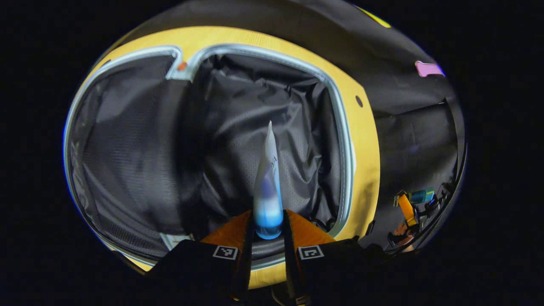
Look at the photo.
the wooden table near [365, 140] distance to camera - 38.4 cm.
viewer distance to pixel [279, 223] - 10.7 cm.
pixel [372, 127] depth value - 43.3 cm.
pixel [256, 58] camera range - 15.7 cm.
sensor-to-pixel [285, 61] distance - 16.7 cm.
distance camera to pixel [369, 75] - 35.6 cm.
